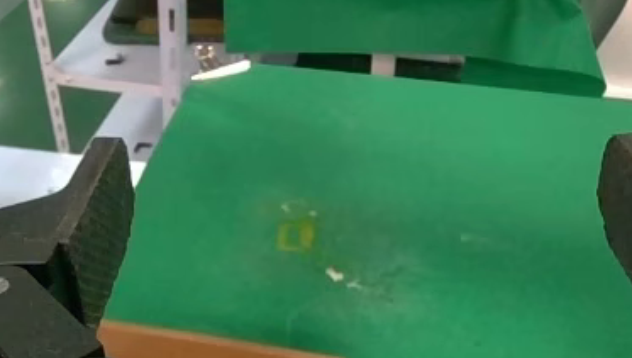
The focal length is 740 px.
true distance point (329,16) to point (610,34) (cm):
124.2
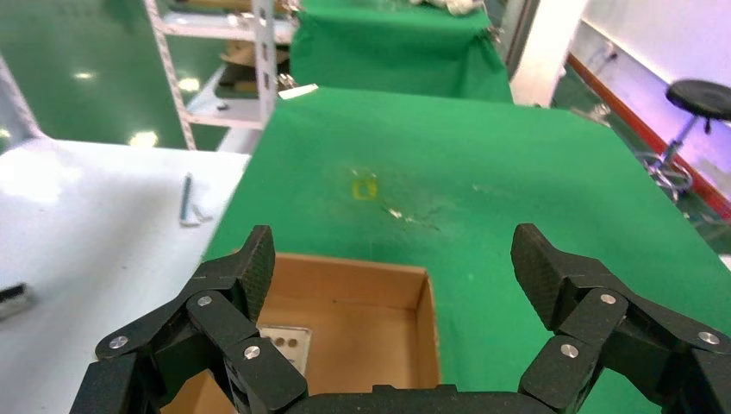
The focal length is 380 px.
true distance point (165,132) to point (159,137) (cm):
5.6
